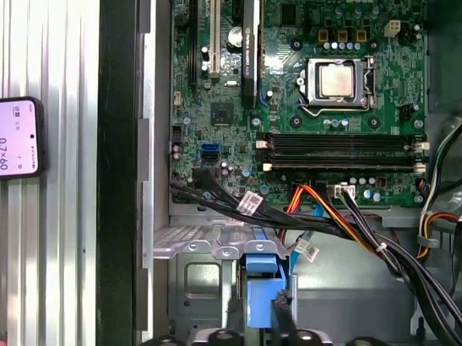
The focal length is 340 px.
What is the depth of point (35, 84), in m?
0.339
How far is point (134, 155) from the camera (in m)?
0.165
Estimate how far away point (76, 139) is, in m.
0.339
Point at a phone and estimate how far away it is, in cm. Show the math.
Location: (2, 138)
Edge pixels: (2, 98), (8, 179)
Size in the image = sqrt((8 - 2)^2 + (179 - 98)^2) = 81 px
Physical size ≈ 8.0 cm
Depth = focal length * physical size / size in the image = 340 * 8.0 / 81 = 33.6 cm
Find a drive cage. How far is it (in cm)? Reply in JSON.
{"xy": [197, 283], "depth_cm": 33.4}
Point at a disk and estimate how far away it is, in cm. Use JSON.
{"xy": [264, 275], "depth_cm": 18.3}
